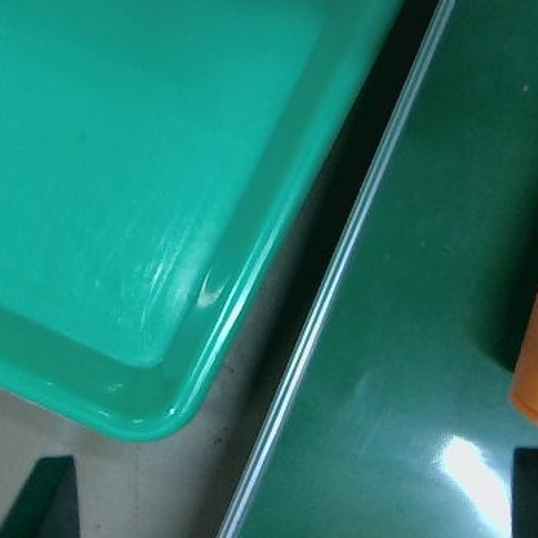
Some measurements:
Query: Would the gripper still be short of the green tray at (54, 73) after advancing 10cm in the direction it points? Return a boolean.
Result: True
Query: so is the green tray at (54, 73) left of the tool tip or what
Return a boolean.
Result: True
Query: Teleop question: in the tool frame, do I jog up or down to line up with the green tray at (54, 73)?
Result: Up
